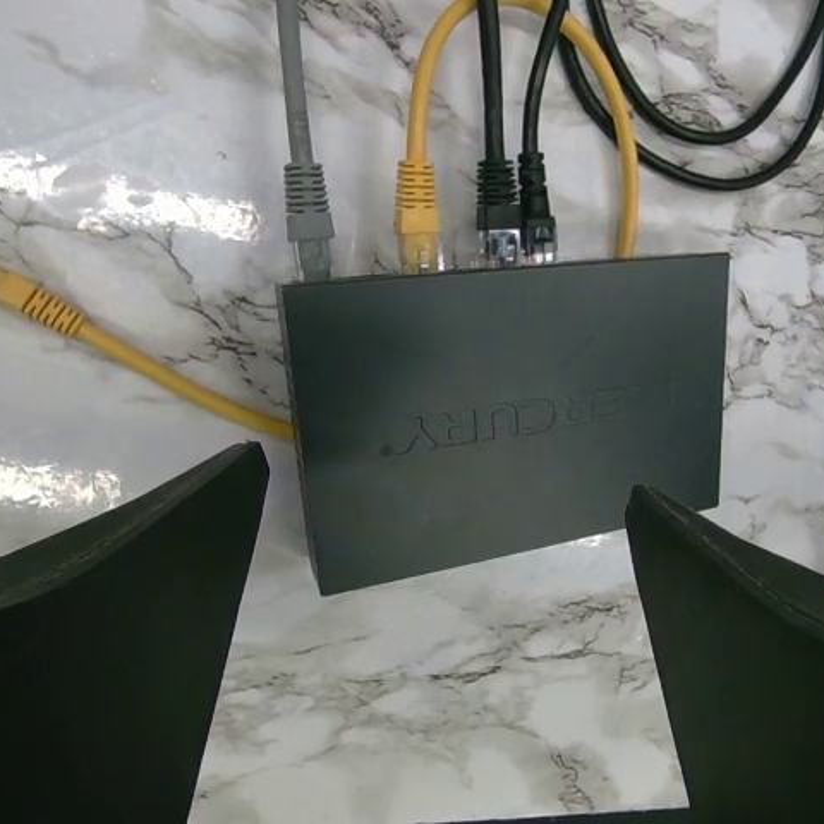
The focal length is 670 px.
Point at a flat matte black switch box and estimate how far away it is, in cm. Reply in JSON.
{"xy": [505, 414], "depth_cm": 22.3}
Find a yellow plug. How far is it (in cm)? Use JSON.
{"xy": [414, 196], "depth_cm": 20.6}
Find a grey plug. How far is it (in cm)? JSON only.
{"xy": [309, 205], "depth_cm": 19.7}
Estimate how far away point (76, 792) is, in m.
0.083
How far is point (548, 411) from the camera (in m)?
0.229
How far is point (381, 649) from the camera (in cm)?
25.8
